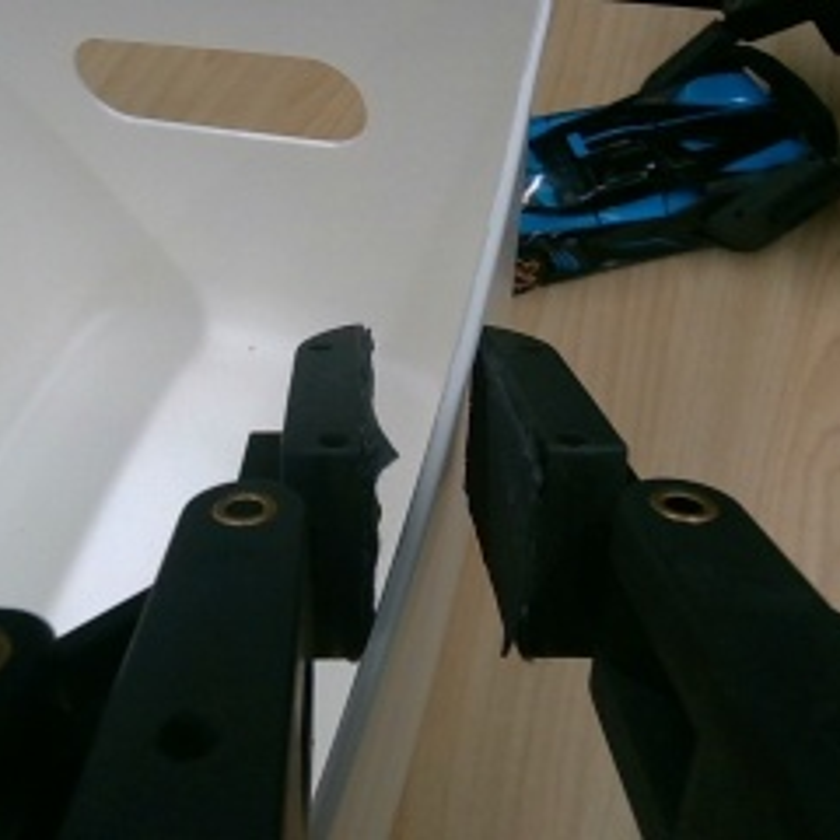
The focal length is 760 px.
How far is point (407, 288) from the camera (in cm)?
24.0
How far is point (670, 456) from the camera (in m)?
0.240
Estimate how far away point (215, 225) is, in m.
0.246
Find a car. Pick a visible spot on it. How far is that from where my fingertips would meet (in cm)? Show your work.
Where the fingertips would meet: pixel (408, 387), depth ≈ 10.8 cm
Car: pixel (638, 162), depth ≈ 26.8 cm
Ahead = object depth − fingertip depth = 26.8 − 10.8 = 16.0 cm
Right of the fingertips ≈ 8.9 cm
Down from the fingertips ≈ -8.7 cm
Total distance = √(ahead² + right² + down²) = √(16.0² + 8.9² + (-8.7)²) = 20.3 cm
